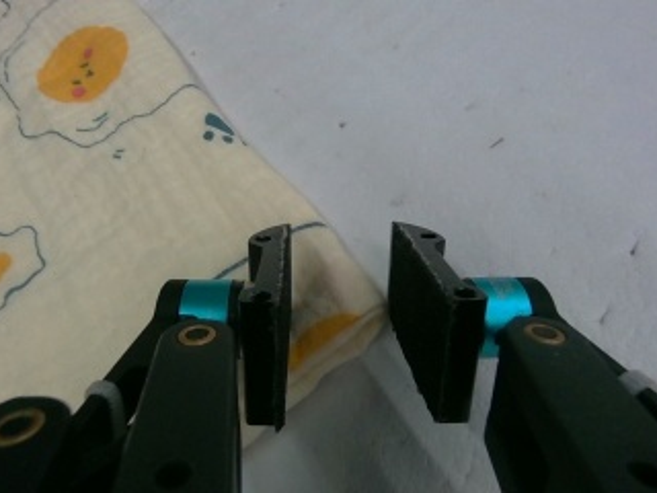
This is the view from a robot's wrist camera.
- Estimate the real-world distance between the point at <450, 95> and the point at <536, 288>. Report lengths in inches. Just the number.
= 3.0
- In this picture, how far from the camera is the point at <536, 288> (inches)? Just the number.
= 3.1
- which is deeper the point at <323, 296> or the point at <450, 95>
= point at <450, 95>
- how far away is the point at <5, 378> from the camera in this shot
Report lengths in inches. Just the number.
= 4.4
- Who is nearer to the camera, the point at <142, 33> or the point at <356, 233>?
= point at <356, 233>
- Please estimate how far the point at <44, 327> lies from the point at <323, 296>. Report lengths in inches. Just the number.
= 3.3
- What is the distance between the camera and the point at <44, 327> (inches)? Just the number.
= 4.7
